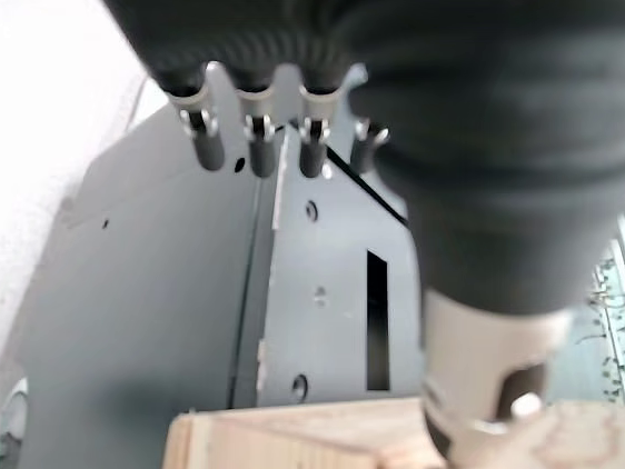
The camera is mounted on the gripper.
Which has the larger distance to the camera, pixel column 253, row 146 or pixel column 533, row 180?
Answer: pixel column 253, row 146
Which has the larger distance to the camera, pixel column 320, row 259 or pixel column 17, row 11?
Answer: pixel column 17, row 11
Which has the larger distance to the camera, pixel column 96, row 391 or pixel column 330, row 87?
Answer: pixel column 96, row 391
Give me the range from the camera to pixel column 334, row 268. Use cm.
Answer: 20.9
